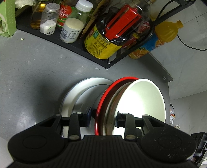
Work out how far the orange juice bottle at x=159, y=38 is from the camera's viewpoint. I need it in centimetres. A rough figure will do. 28 cm
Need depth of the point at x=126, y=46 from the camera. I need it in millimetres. 380 mm
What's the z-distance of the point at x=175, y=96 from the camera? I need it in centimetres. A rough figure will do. 90 cm
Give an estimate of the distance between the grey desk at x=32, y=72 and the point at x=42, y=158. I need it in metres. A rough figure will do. 0.22 m
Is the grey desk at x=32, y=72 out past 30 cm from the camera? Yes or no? no
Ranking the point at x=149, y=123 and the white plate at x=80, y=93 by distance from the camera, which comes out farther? the white plate at x=80, y=93
